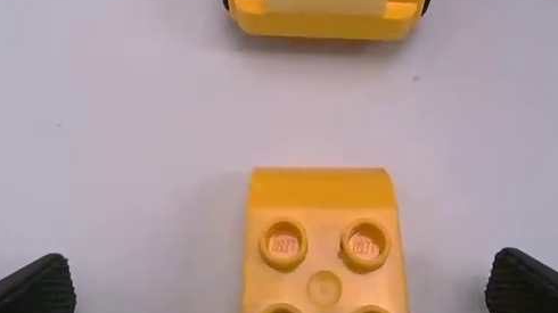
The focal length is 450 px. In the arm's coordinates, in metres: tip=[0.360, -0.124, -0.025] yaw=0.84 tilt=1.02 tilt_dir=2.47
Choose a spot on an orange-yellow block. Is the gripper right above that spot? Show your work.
Orange-yellow block: at (326, 291)
Where the gripper would land: (281, 275)
Error right in the image ≈ 0.009 m
Error up in the image ≈ -0.005 m
Image right, in the arm's axes = (cos(yaw), sin(yaw)) = (cos(0.84), sin(0.84)) = (0.667, 0.745)
Image up, in the arm's axes = (-sin(yaw), cos(yaw)) = (-0.745, 0.667)
Move = error right × image right + error up × image up = 0.009 × (0.667, 0.745) + (-0.005) × (-0.745, 0.667) = (0.010, 0.003) m
Goal = tip + move = (0.360, -0.124) + (0.010, 0.003) = (0.370, -0.121) m
Distance to move = √(0.010² + 0.003²) = 0.010 m
Lined up (within 0.02 m)? 0.010 < 0.02, so yes
